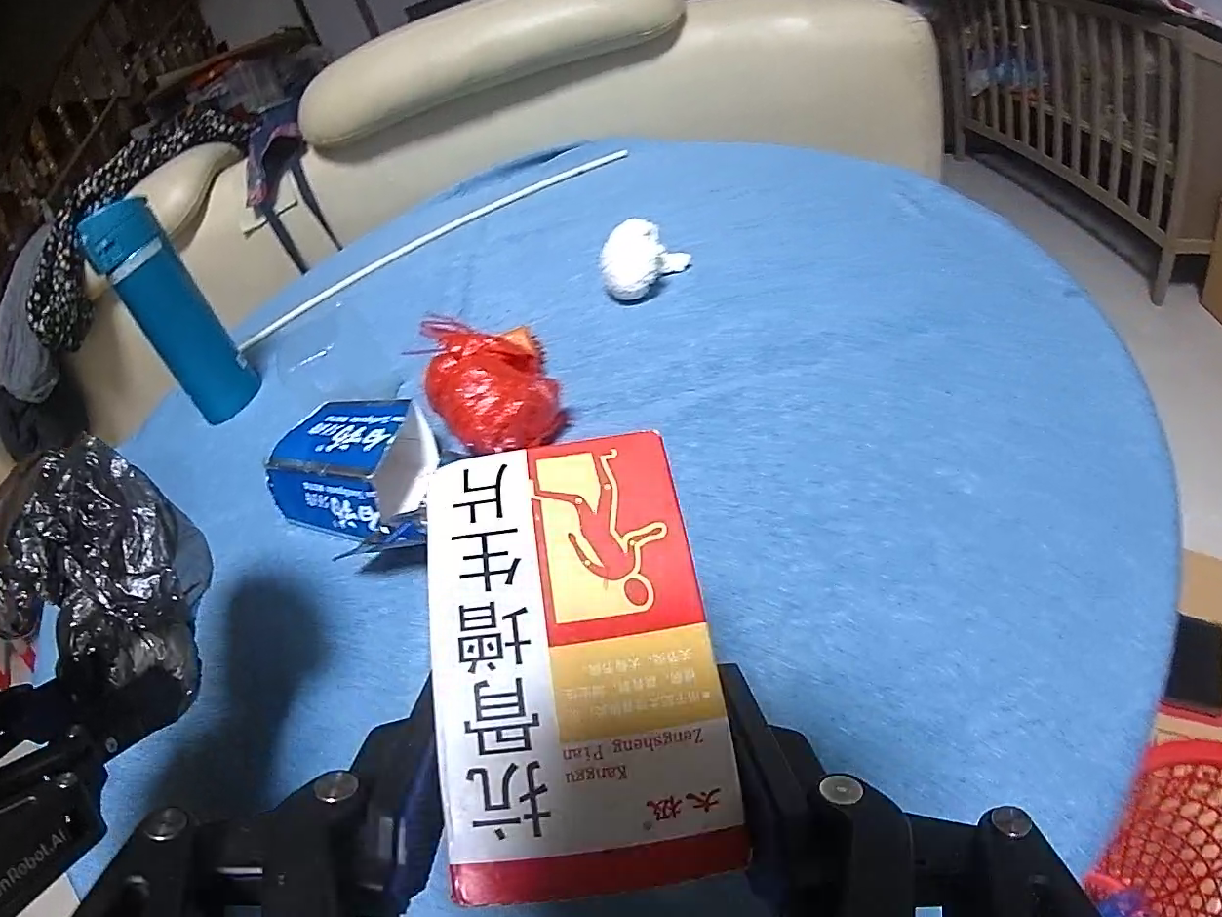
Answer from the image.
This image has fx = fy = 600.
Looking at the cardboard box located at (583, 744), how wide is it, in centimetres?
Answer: 4.4 centimetres
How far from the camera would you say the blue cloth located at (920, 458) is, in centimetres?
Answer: 23.6 centimetres
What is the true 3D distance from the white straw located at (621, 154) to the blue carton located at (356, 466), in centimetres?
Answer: 55.8 centimetres
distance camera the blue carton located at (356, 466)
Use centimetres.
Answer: 27.7 centimetres
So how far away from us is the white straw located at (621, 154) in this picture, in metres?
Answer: 0.626 metres
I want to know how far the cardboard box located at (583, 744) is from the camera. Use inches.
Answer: 3.3 inches
